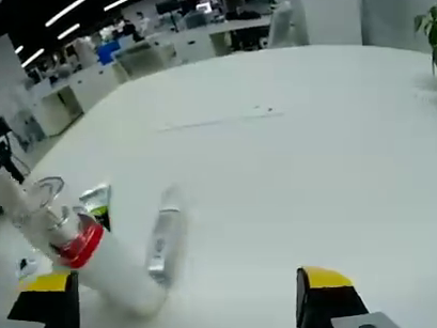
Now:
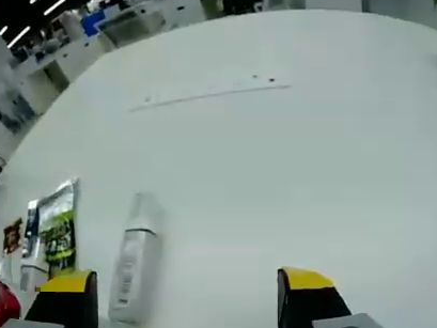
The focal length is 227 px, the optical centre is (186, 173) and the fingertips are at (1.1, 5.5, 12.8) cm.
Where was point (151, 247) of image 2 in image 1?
[178, 225]
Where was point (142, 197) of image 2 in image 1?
[171, 190]
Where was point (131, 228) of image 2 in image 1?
[164, 209]
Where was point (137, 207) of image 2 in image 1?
[166, 198]
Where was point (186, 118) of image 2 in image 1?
[202, 139]
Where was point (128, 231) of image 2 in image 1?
[161, 211]
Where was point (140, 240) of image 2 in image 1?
[171, 219]
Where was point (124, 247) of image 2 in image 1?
[156, 225]
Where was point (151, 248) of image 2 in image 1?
[178, 226]
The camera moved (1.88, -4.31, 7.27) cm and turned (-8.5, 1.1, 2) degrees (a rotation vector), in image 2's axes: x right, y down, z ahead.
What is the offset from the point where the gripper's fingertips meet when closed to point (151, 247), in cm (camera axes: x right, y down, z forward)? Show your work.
In image 1: (178, 225)
Lens distortion: small
With the camera's turn undone = (178, 225) rotated by (8.5, -1.1, -2) degrees = (175, 191)
Shift in y = 191 - 247 = -56 px
Pixels from centre = 191 - 173 = 18 px
Depth = (focal length * move down - pixels from centre * move ahead) / shift = (227 * (-4.31) - 18 * 7.27) / (-56) = (-978.37 - 130.86) / (-56) = -1109.23 / (-56) = 19.8 cm
Right of the camera ≈ -3.2 cm
Down from the camera ≈ 6.8 cm
Offset = (right, down, depth) - fingertips = (-3.2, 6.8, 19.8) - (1.1, 5.5, 12.8) = (-4.3, 1.3, 7.0) cm
Would closing now pinch that exact spot? no
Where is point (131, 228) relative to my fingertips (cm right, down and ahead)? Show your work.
In image 1: (164, 209)
Lens distortion: small
With the camera's turn undone = (164, 209) rotated by (8.5, -1.1, -2) degrees = (161, 176)
Shift in y = 176 - 228 = -52 px
Pixels from centre = 176 - 173 = 3 px
Depth = (focal length * move down - pixels from centre * move ahead) / shift = (227 * (-4.31) - 3 * 7.27) / (-52) = (-978.37 - 21.81) / (-52) = -1000.18 / (-52) = 19.2 cm
Right of the camera ≈ -4.8 cm
Down from the camera ≈ 4.8 cm
Offset = (right, down, depth) - fingertips = (-4.8, 4.8, 19.2) - (1.1, 5.5, 12.8) = (-5.9, -0.7, 6.4) cm
Would closing now pinch that exact spot? no
